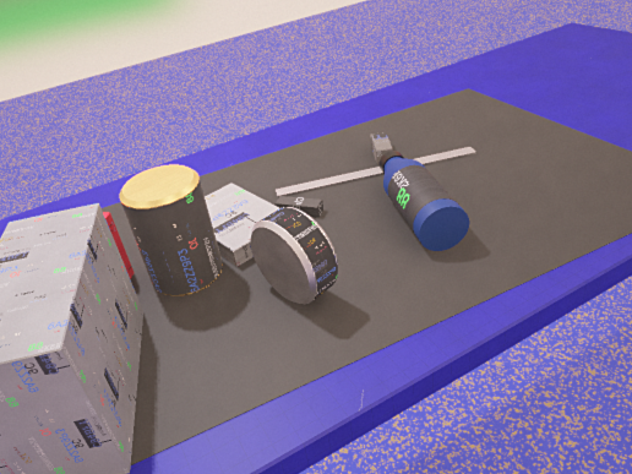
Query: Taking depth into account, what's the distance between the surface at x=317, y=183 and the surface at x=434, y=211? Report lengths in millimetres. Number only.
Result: 196
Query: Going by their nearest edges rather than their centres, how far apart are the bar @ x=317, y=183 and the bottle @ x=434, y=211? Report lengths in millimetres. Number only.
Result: 19
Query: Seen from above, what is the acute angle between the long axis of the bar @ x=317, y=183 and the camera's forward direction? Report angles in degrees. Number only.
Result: 82
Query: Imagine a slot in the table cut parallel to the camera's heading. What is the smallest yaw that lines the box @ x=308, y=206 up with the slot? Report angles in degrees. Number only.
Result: 66
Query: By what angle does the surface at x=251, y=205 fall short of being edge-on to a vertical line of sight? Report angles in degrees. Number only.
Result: 90
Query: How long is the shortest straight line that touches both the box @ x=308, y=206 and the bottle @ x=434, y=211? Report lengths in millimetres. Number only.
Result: 70
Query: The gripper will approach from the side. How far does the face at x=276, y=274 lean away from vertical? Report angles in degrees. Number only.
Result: 0
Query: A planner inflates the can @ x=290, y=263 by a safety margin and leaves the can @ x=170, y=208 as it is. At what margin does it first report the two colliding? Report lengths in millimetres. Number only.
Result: 43
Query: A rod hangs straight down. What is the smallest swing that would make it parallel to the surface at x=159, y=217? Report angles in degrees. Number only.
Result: 0
